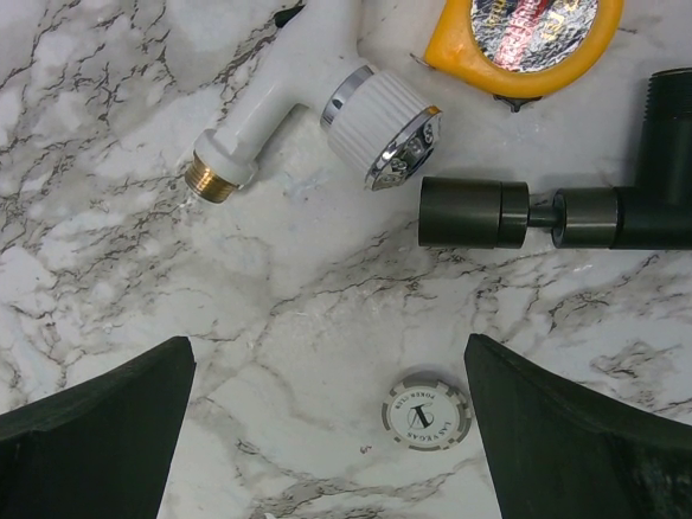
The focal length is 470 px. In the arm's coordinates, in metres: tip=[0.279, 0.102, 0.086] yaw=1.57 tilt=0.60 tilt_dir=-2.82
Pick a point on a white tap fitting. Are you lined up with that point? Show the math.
White tap fitting: pixel (383, 127)
Spot straight below the gripper: (368, 282)
Error right in the picture ≈ 0.012 m
Error up in the picture ≈ 0.067 m
Picture right, in the arm's axes = (cos(yaw), sin(yaw)) = (cos(1.57), sin(1.57)) = (0.001, 1.000)
Picture up, in the arm's axes = (-sin(yaw), cos(yaw)) = (-1.000, 0.001)
Move = error right × picture right + error up × picture up = 0.012 × (0.001, 1.000) + 0.067 × (-1.000, 0.001) = (-0.067, 0.012) m
New position = tip + move = (0.279, 0.102) + (-0.067, 0.012) = (0.212, 0.114) m
Distance to move = √((-0.067)² + 0.012²) = 0.068 m
Lined up (within 0.02 m)? 0.068 ≥ 0.02, so no
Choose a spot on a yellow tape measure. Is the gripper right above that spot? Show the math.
Yellow tape measure: pixel (519, 50)
Spot straight below the gripper: (368, 282)
Error right in the picture ≈ 0.056 m
Error up in the picture ≈ 0.092 m
Picture right, in the arm's axes = (cos(yaw), sin(yaw)) = (cos(1.57), sin(1.57)) = (0.001, 1.000)
Picture up, in the arm's axes = (-sin(yaw), cos(yaw)) = (-1.000, 0.001)
Move = error right × picture right + error up × picture up = 0.056 × (0.001, 1.000) + 0.092 × (-1.000, 0.001) = (-0.092, 0.056) m
New position = tip + move = (0.279, 0.102) + (-0.092, 0.056) = (0.187, 0.158) m
Distance to move = √((-0.092)² + 0.056²) = 0.108 m
Lined up (within 0.02 m)? 0.108 ≥ 0.02, so no
